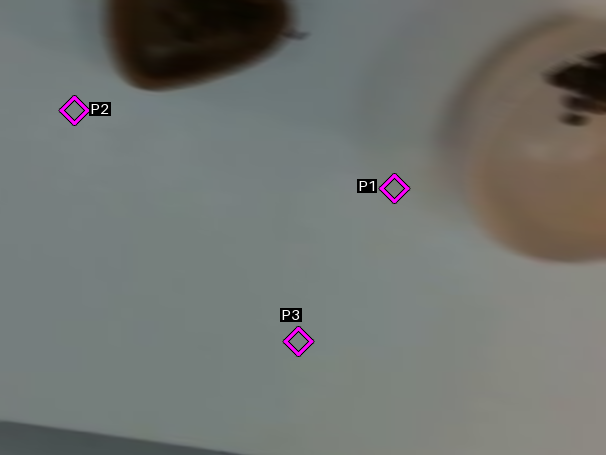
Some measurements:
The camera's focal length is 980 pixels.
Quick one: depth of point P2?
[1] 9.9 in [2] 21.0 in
2
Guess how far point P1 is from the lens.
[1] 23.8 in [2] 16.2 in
1
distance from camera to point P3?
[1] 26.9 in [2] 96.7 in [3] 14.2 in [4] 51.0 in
1
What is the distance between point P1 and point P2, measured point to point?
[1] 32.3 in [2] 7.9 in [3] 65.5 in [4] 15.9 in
2
